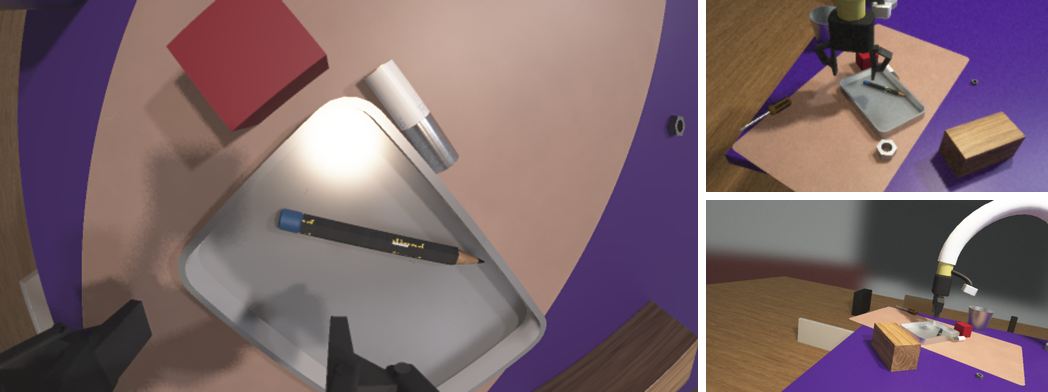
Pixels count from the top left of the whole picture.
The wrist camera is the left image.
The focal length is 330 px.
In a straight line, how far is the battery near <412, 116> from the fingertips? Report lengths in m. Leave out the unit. 0.107
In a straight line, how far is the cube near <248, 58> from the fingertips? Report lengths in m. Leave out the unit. 0.094
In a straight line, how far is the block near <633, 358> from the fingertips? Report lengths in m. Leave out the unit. 0.260
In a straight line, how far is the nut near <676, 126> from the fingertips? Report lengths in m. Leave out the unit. 0.274
